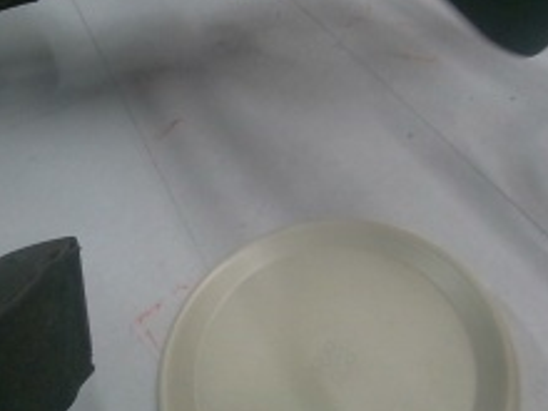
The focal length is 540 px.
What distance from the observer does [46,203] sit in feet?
0.642

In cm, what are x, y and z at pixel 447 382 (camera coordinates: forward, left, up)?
(11.4, -3.8, -3.8)

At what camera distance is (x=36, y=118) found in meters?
0.228

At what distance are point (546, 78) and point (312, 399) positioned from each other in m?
0.155

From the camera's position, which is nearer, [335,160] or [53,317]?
[53,317]

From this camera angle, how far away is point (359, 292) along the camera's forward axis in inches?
5.21

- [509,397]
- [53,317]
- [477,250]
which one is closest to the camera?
[53,317]

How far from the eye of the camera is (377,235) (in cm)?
14.1

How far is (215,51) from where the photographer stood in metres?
0.242

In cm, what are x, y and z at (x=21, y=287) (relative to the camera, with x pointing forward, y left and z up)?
(7.2, 3.3, -1.1)

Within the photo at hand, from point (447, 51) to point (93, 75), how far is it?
15.1 cm

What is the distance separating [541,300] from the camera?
0.143 m

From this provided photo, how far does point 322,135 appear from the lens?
198 millimetres

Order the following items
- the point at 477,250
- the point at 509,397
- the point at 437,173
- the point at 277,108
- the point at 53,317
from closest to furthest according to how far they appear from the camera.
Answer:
the point at 53,317
the point at 509,397
the point at 477,250
the point at 437,173
the point at 277,108

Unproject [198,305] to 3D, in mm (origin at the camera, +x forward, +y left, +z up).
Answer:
(136, 19, -25)

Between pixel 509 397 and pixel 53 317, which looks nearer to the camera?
pixel 53 317

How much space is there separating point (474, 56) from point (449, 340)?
13.7 centimetres

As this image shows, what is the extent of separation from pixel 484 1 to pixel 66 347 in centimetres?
9.2

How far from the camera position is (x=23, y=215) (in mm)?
194

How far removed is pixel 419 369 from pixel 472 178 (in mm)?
80

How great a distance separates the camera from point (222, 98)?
8.64 inches

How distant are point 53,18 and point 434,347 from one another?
0.250 metres

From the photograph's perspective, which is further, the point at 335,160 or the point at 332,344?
the point at 335,160
